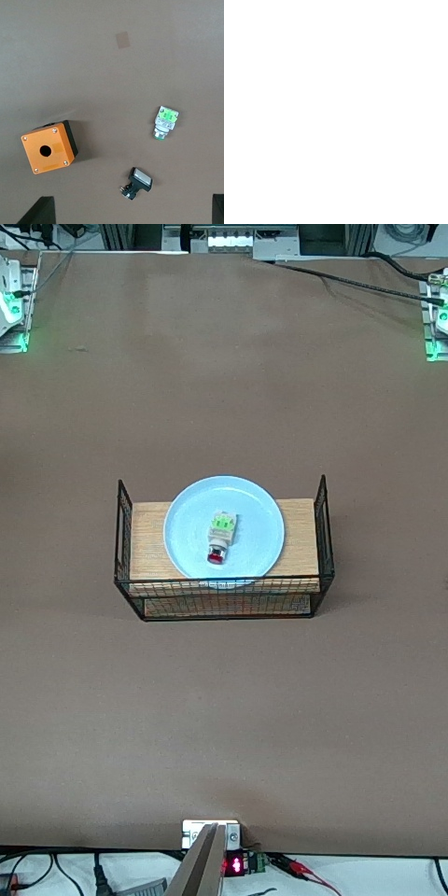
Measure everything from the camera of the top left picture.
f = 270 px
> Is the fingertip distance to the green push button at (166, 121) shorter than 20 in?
Yes.
